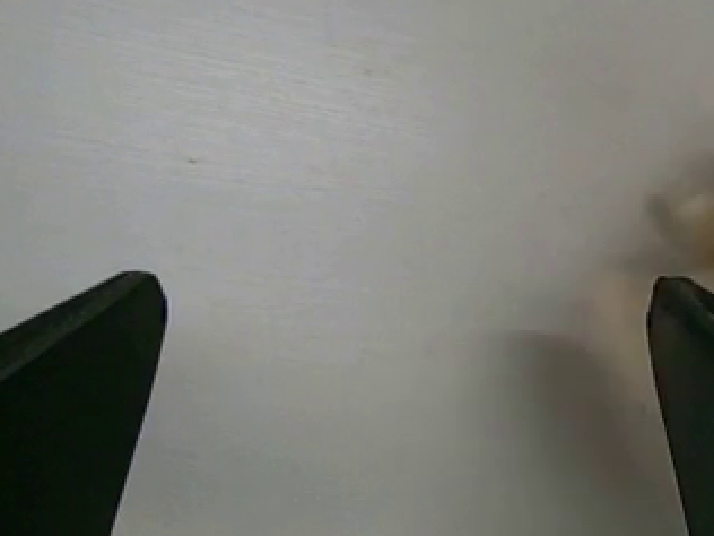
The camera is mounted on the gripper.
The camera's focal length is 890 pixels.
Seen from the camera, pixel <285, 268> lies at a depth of 20.0 in.
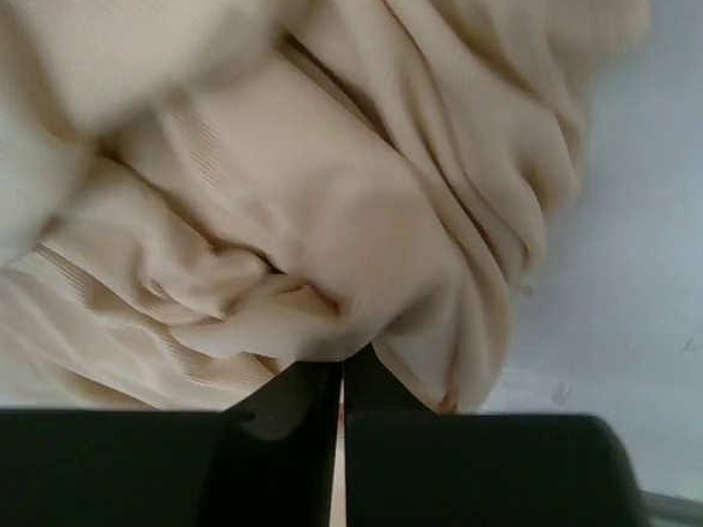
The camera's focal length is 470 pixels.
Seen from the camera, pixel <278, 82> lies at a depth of 4.1 in.
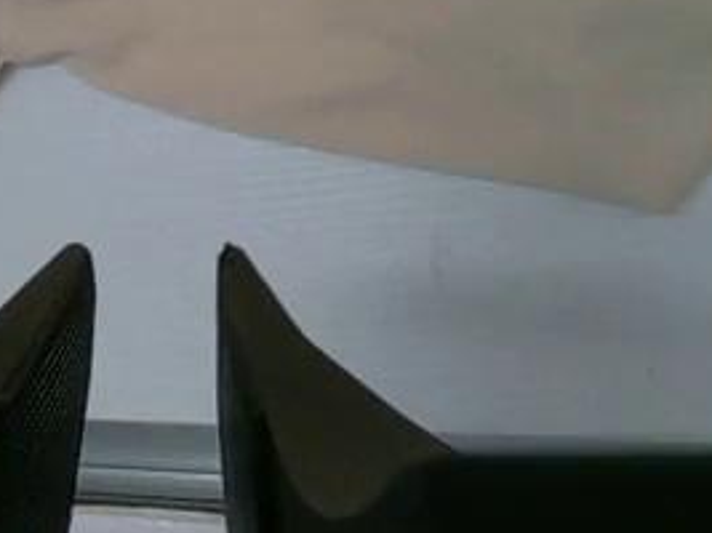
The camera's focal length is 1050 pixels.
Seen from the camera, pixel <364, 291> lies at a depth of 12.6 in.
